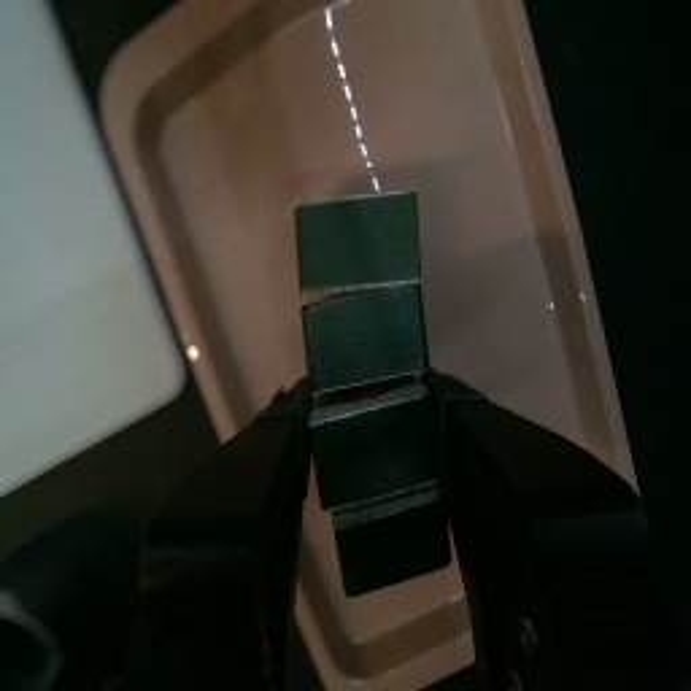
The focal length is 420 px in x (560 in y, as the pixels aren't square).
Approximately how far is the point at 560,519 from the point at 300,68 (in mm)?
156

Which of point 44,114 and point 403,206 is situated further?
point 44,114

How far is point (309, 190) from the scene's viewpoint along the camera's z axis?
0.581 feet

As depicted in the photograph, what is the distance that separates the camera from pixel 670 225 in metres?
0.195

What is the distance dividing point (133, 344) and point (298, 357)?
0.069 meters

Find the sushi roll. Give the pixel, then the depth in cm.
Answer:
(365,292), 12.3 cm

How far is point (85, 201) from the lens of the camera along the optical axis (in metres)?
0.170

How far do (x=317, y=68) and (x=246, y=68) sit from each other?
0.028 m

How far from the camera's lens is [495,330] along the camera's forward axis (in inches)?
7.54

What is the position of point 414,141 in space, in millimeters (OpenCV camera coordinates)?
(28, -65, 179)

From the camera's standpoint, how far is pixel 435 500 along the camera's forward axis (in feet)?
0.388

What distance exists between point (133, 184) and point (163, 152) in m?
0.015

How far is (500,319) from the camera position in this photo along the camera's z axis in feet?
0.628

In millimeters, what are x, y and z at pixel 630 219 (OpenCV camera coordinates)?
(130, -44, 193)

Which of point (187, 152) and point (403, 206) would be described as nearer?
point (403, 206)

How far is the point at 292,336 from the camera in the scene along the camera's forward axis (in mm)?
182

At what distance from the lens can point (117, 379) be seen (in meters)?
0.178
